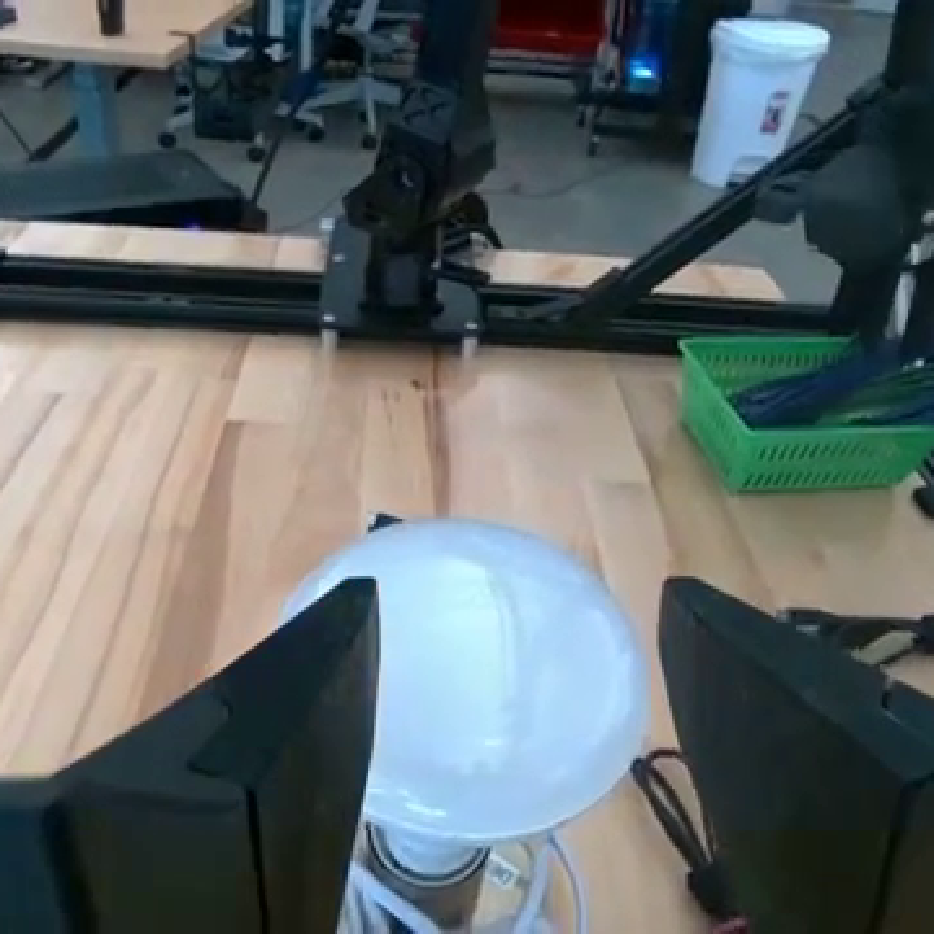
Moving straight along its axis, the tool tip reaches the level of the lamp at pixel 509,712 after 70 millimetres.
